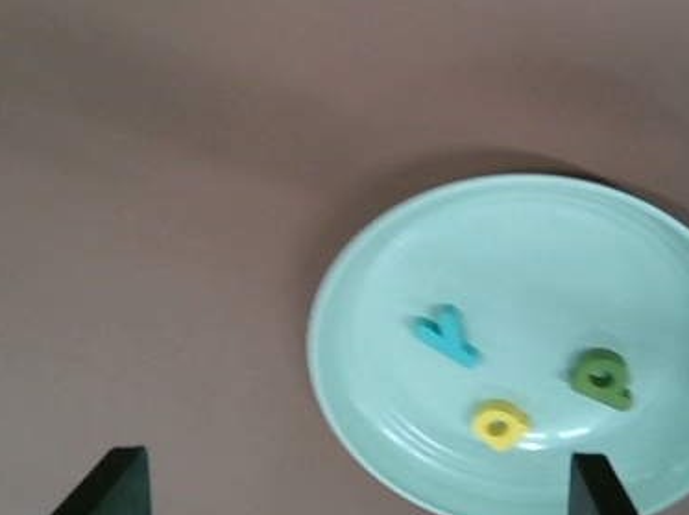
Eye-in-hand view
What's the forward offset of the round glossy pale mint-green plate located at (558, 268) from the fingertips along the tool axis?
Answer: 15.7 centimeters
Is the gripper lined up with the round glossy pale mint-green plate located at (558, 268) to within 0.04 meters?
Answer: no
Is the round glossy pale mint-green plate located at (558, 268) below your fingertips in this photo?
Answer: no
